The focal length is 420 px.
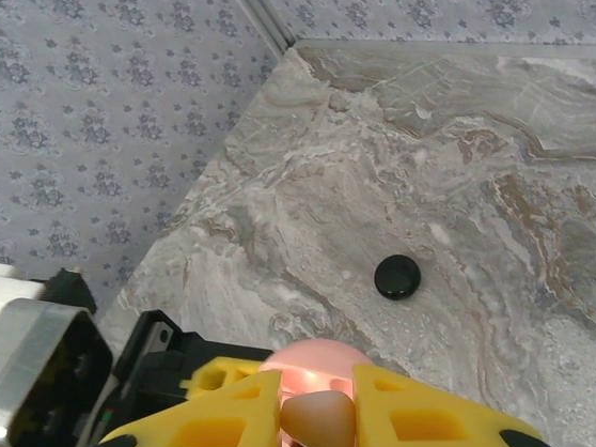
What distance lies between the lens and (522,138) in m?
0.444

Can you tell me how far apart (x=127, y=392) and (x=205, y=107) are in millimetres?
640

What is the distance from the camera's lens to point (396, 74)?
593mm

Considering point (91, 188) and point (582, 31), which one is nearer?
point (582, 31)

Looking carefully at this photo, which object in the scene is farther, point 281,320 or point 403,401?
point 281,320

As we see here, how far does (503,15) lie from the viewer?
476mm

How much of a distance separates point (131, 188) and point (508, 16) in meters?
0.594

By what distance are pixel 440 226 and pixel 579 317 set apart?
0.155m

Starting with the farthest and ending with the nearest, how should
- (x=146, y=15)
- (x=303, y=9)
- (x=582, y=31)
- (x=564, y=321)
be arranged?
1. (x=303, y=9)
2. (x=146, y=15)
3. (x=582, y=31)
4. (x=564, y=321)

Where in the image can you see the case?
[316,356]

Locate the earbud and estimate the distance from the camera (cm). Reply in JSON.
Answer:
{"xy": [322, 427], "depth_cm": 8.1}

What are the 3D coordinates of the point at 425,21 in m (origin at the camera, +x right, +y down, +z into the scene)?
(0.171, -0.270, 0.553)

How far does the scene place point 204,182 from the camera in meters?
0.704

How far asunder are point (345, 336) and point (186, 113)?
19.09 inches

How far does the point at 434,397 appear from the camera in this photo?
0.073m

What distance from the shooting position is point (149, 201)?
726 millimetres

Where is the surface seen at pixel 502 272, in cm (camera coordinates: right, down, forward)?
(19.6, 4.7, 39.1)

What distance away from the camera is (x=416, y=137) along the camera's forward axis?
52.1cm

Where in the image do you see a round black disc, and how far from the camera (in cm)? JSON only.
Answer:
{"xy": [397, 277], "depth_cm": 42.5}

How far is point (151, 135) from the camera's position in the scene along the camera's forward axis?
696 millimetres
